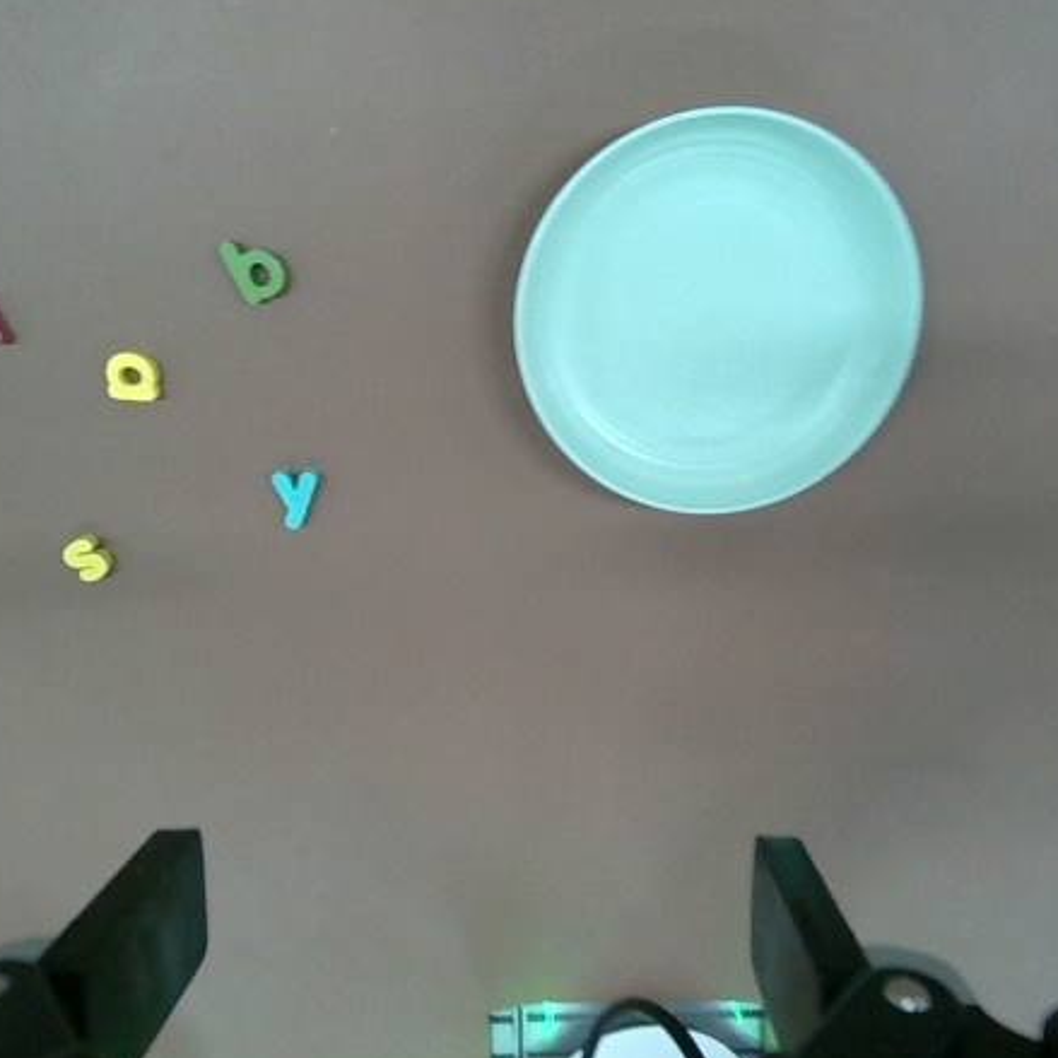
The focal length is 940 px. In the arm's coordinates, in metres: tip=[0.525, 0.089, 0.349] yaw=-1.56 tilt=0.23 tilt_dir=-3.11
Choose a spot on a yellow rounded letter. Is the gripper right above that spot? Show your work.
Yellow rounded letter: at (136, 377)
Where the gripper would land: (516, 403)
Error right in the image ≈ -0.200 m
Error up in the image ≈ 0.017 m
Image right, in the arm's axes = (cos(yaw), sin(yaw)) = (cos(-1.56), sin(-1.56)) = (0.011, -1.000)
Image up, in the arm's axes = (-sin(yaw), cos(yaw)) = (1.000, 0.011)
Move = error right * image right + error up * image up = -0.200 * (0.011, -1.000) + 0.017 * (1.000, 0.011) = (0.015, 0.200) m
Goal = tip + move = (0.525, 0.089) + (0.015, 0.200) = (0.540, 0.289) m
Distance to move = sqrt(0.015^2 + 0.200^2) = 0.201 m
Lined up (within 0.02 m)? 0.201 >= 0.02, so no
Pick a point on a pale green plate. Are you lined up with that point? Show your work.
Pale green plate: at (719, 307)
Where the gripper would land: (516, 403)
Error right in the image ≈ 0.105 m
Error up in the image ≈ 0.051 m
Image right, in the arm's axes = (cos(yaw), sin(yaw)) = (cos(-1.56), sin(-1.56)) = (0.011, -1.000)
Image up, in the arm's axes = (-sin(yaw), cos(yaw)) = (1.000, 0.011)
Move = error right * image right + error up * image up = 0.105 * (0.011, -1.000) + 0.051 * (1.000, 0.011) = (0.052, -0.104) m
Goal = tip + move = (0.525, 0.089) + (0.052, -0.104) = (0.577, -0.015) m
Distance to move = sqrt(0.052^2 + (-0.104)^2) = 0.116 m
Lined up (within 0.02 m)? 0.116 >= 0.02, so no
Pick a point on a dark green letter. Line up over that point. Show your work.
Dark green letter: at (254, 271)
Where the gripper would land: (516, 403)
Error right in the image ≈ -0.130 m
Error up in the image ≈ 0.071 m
Image right, in the arm's axes = (cos(yaw), sin(yaw)) = (cos(-1.56), sin(-1.56)) = (0.011, -1.000)
Image up, in the arm's axes = (-sin(yaw), cos(yaw)) = (1.000, 0.011)
Move = error right * image right + error up * image up = -0.130 * (0.011, -1.000) + 0.071 * (1.000, 0.011) = (0.070, 0.131) m
Goal = tip + move = (0.525, 0.089) + (0.070, 0.131) = (0.595, 0.220) m
Distance to move = sqrt(0.070^2 + 0.131^2) = 0.149 m
Already lined up (within 0.02 m)? 0.149 >= 0.02, so no
